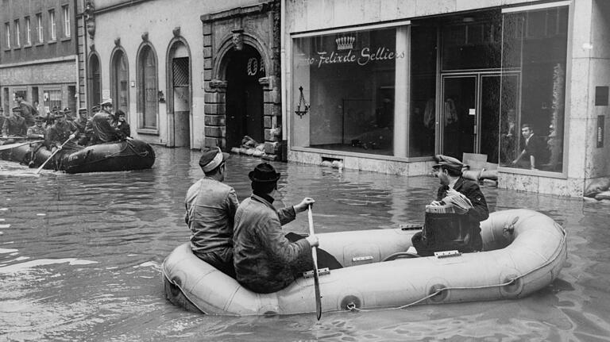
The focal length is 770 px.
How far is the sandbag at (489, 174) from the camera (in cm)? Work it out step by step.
Opposite edges: (479, 174), (497, 174)
Actual size ≈ 36.6 cm
Size in the image = 497 - 479 = 18 px
Distance = focal length · actual size / size in the image = 770 · 36.6 / 18 = 1565.7 cm
